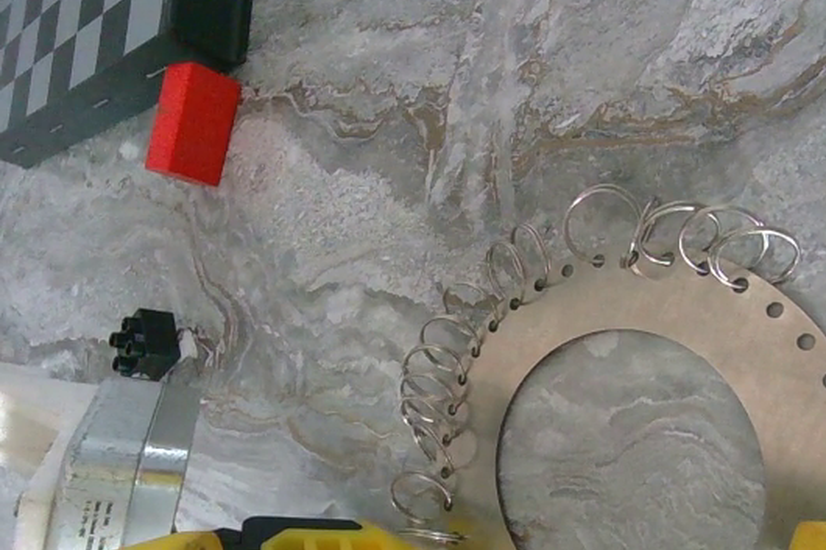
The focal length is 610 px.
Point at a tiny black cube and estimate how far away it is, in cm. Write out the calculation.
Position in the image: (147, 341)
Edges: (118, 348), (178, 341)
Apparent size = √((178 - 118)² + (348 - 341)²) = 60 px
Actual size ≈ 3.5 cm
Depth = focal length × actual size / apparent size = 610 × 3.5 / 60 = 35.6 cm
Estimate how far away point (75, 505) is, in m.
0.13
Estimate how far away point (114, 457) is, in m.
0.13
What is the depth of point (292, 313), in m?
0.29
